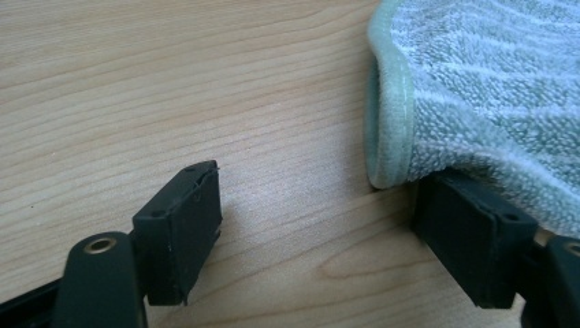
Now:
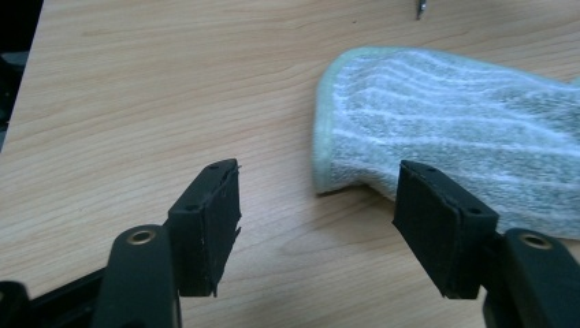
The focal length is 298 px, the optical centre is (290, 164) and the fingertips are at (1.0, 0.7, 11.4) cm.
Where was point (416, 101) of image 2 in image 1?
[528, 52]
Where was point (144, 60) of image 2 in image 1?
[126, 1]
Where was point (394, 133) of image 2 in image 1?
[497, 100]
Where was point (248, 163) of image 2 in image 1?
[268, 141]
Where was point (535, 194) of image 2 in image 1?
out of view
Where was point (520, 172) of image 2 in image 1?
out of view
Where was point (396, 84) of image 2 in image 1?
[491, 26]
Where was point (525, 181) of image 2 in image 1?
out of view
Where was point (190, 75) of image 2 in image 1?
[187, 21]
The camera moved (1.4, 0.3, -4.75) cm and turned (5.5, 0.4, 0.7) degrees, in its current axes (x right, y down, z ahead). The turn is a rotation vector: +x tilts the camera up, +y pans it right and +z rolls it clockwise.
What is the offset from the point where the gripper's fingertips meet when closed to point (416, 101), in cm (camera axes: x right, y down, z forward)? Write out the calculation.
Same point in image 1: (528, 52)
Lens distortion: small
Corrected for the turn = (528, 52) rotated by (-5.5, -0.4, -0.7) degrees = (516, 81)
Shift in x = 516 - 416 = 100 px
Pixels from centre = 516 - 290 = 226 px
Depth = (focal length · move right - pixels from centre · move ahead) / shift = (298 · 1.4 - 226 · (-4.75)) / 100 = (417.2 - (-1073.5)) / 100 = 1490.7 / 100 = 14.9 cm
Right of the camera = (x - centre x) · depth / focal length = (416 - 290) · 14.9 / 298 = 6.3 cm
Down from the camera = (y - centre y) · depth / focal length = (101 - 164) · 14.9 / 298 = -3.2 cm
Offset = (right, down, depth) - fingertips = (6.3, -3.2, 14.9) - (1.0, 0.7, 11.4) = (5.3, -3.9, 3.5) cm
Is that point where the fingertips would close? no
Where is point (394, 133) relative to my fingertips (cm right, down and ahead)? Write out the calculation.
Same point in image 1: (497, 100)
Lens distortion: small
Corrected for the turn = (497, 100) rotated by (-5.5, -0.4, -0.7) degrees = (490, 127)
Shift in x = 490 - 394 = 96 px
Pixels from centre = 490 - 290 = 200 px
Depth = (focal length · move right - pixels from centre · move ahead) / shift = (298 · 1.4 - 200 · (-4.75)) / 96 = (417.2 - (-950)) / 96 = 1367.2 / 96 = 14.2 cm
Right of the camera = (x - centre x) · depth / focal length = (394 - 290) · 14.2 / 298 = 5.0 cm
Down from the camera = (y - centre y) · depth / focal length = (133 - 164) · 14.2 / 298 = -1.5 cm
Offset = (right, down, depth) - fingertips = (5.0, -1.5, 14.2) - (1.0, 0.7, 11.4) = (4.0, -2.2, 2.8) cm
Is that point where the fingertips would close? no
